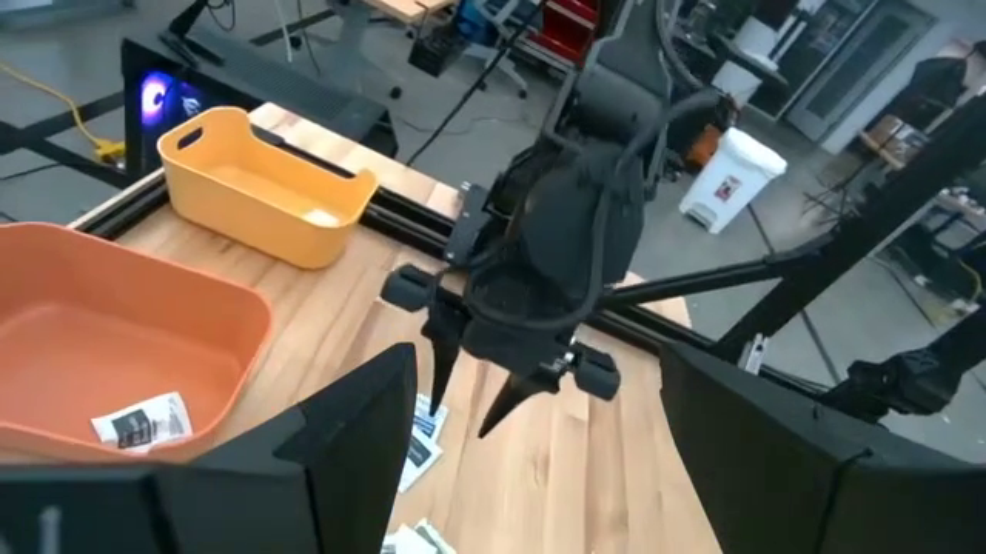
Aligning the fingers with the thin white packet seen at [151, 422], as seen in the wrist camera, takes a vertical move of 17.2 cm down.
In the photo, the orange bin seen at [128, 330] is found to the left of the gripper.
For alignment with the thin white packet seen at [151, 422], the direction of travel is left.
